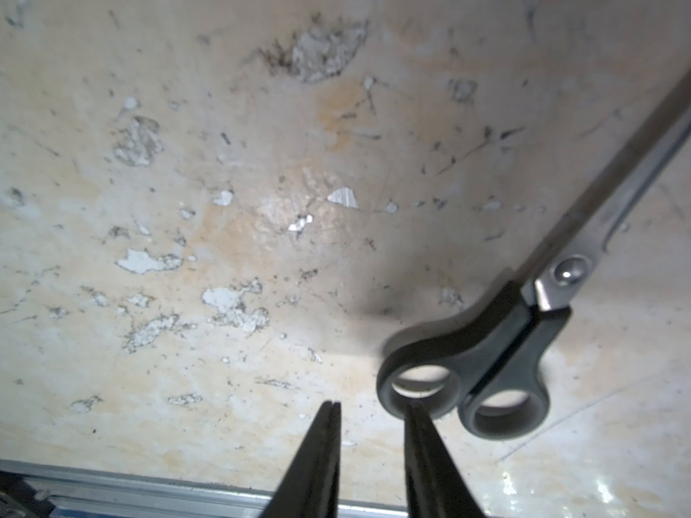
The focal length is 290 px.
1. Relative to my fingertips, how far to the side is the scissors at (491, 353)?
right: 40 millimeters
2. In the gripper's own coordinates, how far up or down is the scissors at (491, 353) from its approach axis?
up: 22 millimeters
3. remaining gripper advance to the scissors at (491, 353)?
6 millimeters
